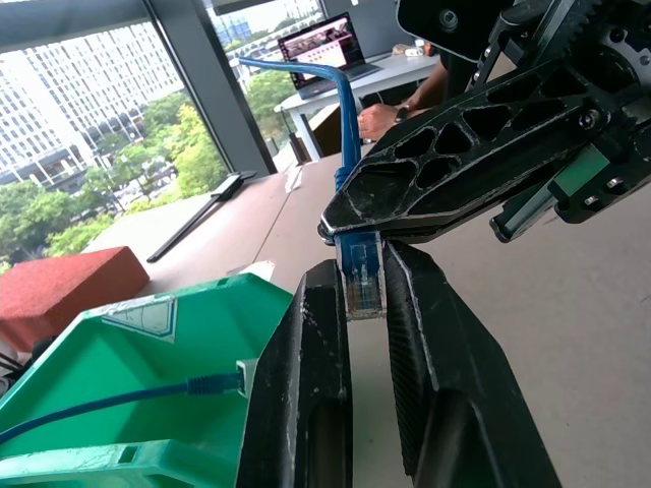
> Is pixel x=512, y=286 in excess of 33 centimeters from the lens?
no
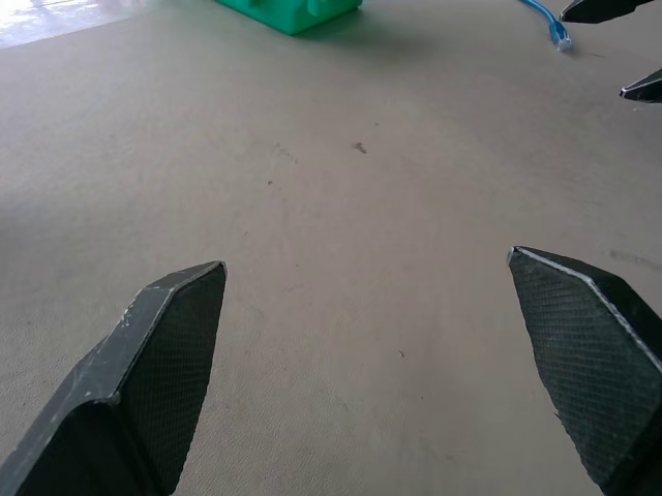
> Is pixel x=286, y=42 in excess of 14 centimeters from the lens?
yes
